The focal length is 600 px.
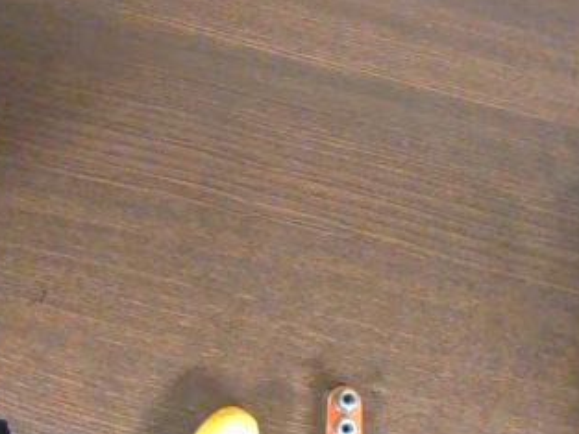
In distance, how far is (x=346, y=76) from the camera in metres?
0.362

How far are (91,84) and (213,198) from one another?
0.101 meters

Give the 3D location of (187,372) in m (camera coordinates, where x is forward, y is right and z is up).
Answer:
(0.288, -0.049, -0.075)

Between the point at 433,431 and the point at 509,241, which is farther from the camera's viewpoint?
the point at 509,241

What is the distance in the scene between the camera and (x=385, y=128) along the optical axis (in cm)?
35.0

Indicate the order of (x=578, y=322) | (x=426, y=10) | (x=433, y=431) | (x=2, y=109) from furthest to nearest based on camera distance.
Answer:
(x=426, y=10)
(x=2, y=109)
(x=578, y=322)
(x=433, y=431)

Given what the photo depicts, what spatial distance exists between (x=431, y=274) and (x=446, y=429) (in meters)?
0.079

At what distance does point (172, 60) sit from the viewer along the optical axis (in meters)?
0.359

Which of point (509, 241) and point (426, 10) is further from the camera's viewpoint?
point (426, 10)

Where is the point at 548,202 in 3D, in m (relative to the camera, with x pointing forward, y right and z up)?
(0.337, 0.147, 0.008)

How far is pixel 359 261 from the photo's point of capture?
0.316m

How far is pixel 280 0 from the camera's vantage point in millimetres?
381

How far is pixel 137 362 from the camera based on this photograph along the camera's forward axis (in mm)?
288

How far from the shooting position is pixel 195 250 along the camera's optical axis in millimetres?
313

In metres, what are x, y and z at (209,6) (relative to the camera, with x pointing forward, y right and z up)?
(0.376, -0.049, 0.130)

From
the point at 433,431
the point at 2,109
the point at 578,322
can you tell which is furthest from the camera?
the point at 2,109

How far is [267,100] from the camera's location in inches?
13.85

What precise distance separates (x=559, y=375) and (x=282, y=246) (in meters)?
0.157

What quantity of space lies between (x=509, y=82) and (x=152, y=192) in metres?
0.225

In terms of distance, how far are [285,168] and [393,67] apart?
0.318ft

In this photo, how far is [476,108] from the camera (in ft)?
1.178

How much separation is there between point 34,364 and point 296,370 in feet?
0.410
